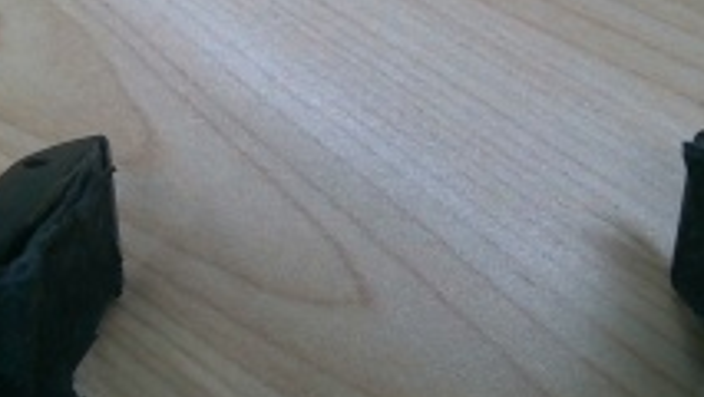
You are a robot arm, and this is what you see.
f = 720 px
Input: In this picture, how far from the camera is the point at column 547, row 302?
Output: Roughly 4.0 inches.
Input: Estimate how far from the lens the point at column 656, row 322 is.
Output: Roughly 4.0 inches.
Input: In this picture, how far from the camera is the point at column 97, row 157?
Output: Roughly 3.2 inches.
